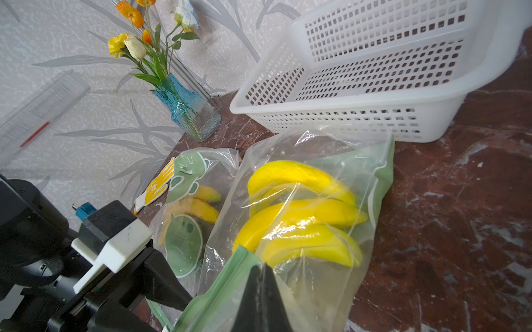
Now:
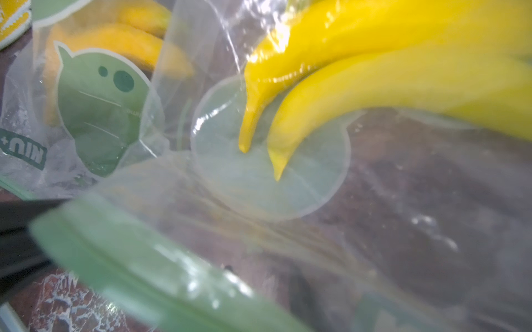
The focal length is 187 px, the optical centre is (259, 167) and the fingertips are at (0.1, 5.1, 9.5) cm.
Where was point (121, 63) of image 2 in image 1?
[190, 220]
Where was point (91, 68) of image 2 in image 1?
[180, 222]
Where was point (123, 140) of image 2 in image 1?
[185, 255]
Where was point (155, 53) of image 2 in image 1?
[204, 214]
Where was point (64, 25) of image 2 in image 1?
[175, 204]
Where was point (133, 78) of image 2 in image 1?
[193, 226]
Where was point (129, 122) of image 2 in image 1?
[188, 247]
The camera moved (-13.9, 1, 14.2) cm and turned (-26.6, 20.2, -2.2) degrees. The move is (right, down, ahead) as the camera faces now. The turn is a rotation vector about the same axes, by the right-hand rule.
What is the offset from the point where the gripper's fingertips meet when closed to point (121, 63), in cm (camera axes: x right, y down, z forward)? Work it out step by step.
In image 1: (190, 220)
Lens distortion: small, but non-square pixels can throw off triangulation
Estimated depth ≈ 15.2 cm
Right of the camera ≈ -11.3 cm
Down from the camera ≈ -7.9 cm
Offset = (right, down, depth) - fingertips = (-11.3, -7.9, 15.2) - (0.1, 5.1, 9.5) = (-11.4, -13.0, 5.7) cm
Would closing now pinch that exact spot? no
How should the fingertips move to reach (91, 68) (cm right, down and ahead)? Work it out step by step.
In image 1: (180, 222)
Lens distortion: small, but non-square pixels can throw off triangulation
Estimated depth ≈ 15.5 cm
Right of the camera ≈ -13.9 cm
Down from the camera ≈ -7.7 cm
Offset = (right, down, depth) - fingertips = (-13.9, -7.7, 15.5) - (0.1, 5.1, 9.5) = (-14.0, -12.8, 6.0) cm
Would closing now pinch that exact spot? no
